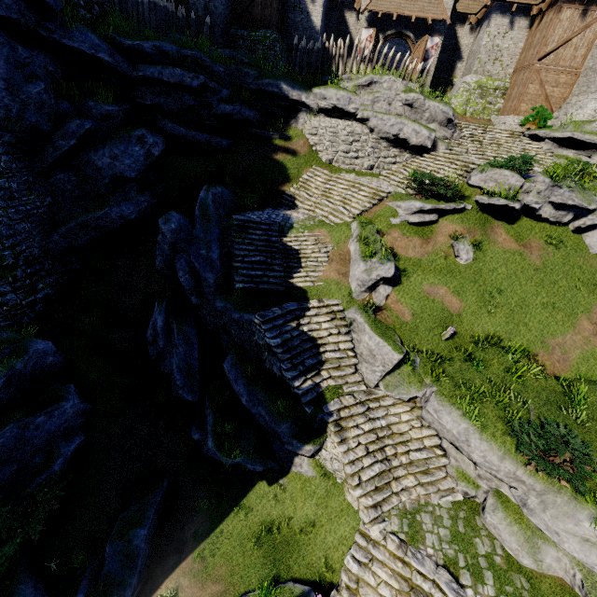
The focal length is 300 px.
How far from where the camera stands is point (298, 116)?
1855 centimetres

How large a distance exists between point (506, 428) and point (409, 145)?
16.5 meters

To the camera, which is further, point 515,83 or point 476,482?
point 515,83

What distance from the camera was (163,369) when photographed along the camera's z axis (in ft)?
44.1

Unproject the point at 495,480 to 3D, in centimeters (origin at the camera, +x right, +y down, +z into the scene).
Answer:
(646, 598, 978)

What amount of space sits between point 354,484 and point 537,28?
98.9 feet

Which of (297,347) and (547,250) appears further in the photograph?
(547,250)

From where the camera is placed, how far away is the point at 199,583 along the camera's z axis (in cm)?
937

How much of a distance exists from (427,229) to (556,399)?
28.2ft

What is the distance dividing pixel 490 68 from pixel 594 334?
2137 cm

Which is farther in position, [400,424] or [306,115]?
[306,115]

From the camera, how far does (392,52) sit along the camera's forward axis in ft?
62.4

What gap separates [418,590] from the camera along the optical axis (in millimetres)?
8227

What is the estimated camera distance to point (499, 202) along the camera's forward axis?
1361cm

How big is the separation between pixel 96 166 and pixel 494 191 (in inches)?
710

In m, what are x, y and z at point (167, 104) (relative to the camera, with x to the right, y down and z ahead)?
(-6.28, -9.32, 14.30)

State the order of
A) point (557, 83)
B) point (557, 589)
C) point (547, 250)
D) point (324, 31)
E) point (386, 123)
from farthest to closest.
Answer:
1. point (324, 31)
2. point (557, 83)
3. point (386, 123)
4. point (547, 250)
5. point (557, 589)

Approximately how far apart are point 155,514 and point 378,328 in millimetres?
10715

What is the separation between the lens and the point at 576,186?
1395cm

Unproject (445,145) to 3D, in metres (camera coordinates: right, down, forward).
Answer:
(9.30, -9.71, 18.89)

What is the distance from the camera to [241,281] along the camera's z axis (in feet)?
42.5

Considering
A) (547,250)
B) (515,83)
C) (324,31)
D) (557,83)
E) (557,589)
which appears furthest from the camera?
(324,31)

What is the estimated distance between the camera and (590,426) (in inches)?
384
